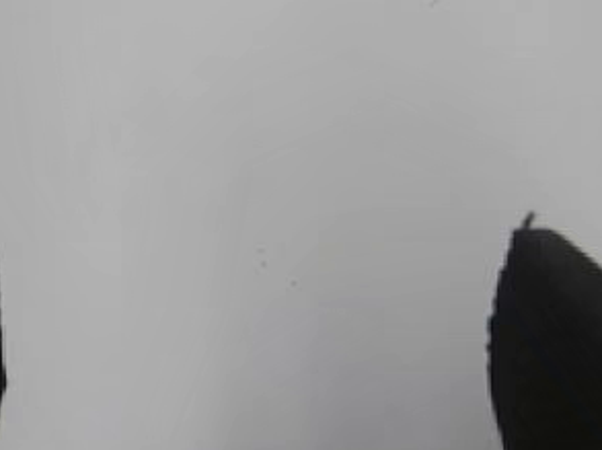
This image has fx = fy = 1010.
measured depth of the spot at (159, 284)	343 mm
lens-to-spot at (374, 344) distance	332 mm
Euclidean distance the spot at (266, 128) to the spot at (374, 344)	87 mm
